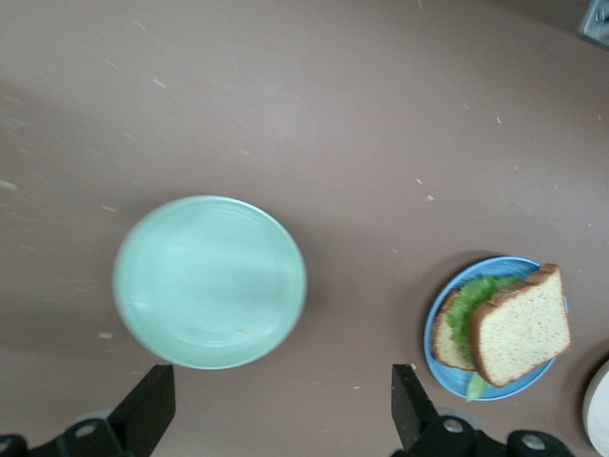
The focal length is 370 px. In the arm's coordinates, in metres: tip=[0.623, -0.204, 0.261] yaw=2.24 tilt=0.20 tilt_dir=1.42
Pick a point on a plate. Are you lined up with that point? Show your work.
Plate: pixel (210, 273)
Where the gripper would land: (266, 235)
Offset right in the picture ~ -0.064 m
Offset up in the picture ~ -0.042 m
Picture right, in the arm's axes = (cos(yaw), sin(yaw)) = (cos(2.24), sin(2.24)) = (-0.620, 0.784)
Picture up, in the arm's axes = (-sin(yaw), cos(yaw)) = (-0.784, -0.620)
Move = offset right * picture right + offset up * picture up = -0.064 * (-0.620, 0.784) + (-0.042) * (-0.784, -0.620) = (0.073, -0.024) m
Target = tip + move = (0.623, -0.204) + (0.073, -0.024) = (0.696, -0.228) m
Length of the move = sqrt(0.073**2 + (-0.024)**2) = 0.077 m
Lined up (within 0.02 m)? 0.077 >= 0.02, so no
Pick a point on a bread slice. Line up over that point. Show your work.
Bread slice: pixel (519, 328)
Where the gripper would land: (266, 235)
Offset right in the picture ~ 0.282 m
Offset up in the picture ~ -0.109 m
Picture right, in the arm's axes = (cos(yaw), sin(yaw)) = (cos(2.24), sin(2.24)) = (-0.620, 0.784)
Picture up, in the arm's axes = (-sin(yaw), cos(yaw)) = (-0.784, -0.620)
Move = offset right * picture right + offset up * picture up = 0.282 * (-0.620, 0.784) + (-0.109) * (-0.784, -0.620) = (-0.089, 0.289) m
Target = tip + move = (0.623, -0.204) + (-0.089, 0.289) = (0.534, 0.085) m
Length of the move = sqrt((-0.089)**2 + 0.289**2) = 0.302 m
Lined up before the move (within 0.02 m)? 0.302 >= 0.02, so no
